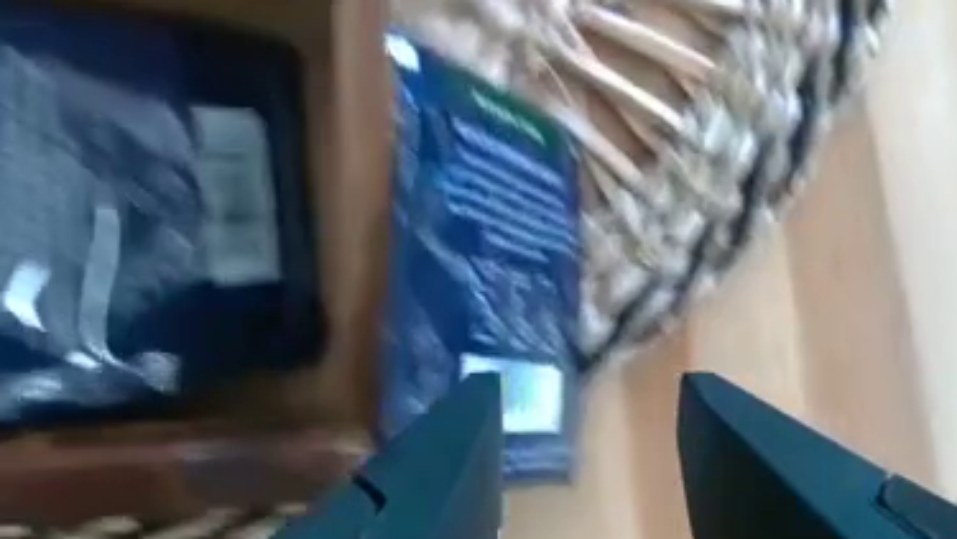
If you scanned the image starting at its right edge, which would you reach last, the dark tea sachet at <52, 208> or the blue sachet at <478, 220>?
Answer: the dark tea sachet
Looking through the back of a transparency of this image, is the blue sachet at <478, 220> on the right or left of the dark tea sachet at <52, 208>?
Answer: left
